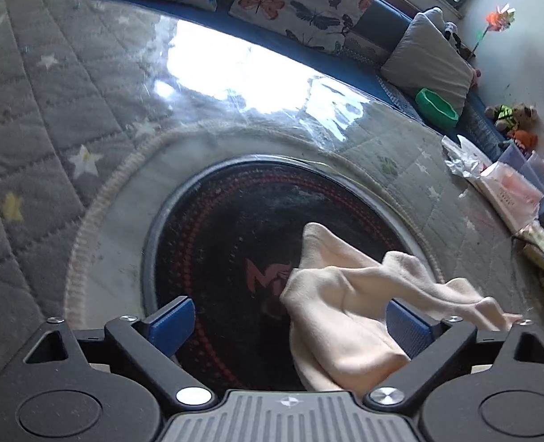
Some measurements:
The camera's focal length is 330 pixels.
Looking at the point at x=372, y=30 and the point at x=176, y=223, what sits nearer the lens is the point at x=176, y=223.
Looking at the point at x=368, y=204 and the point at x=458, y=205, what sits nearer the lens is the point at x=368, y=204.
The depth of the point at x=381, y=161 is 371 mm.
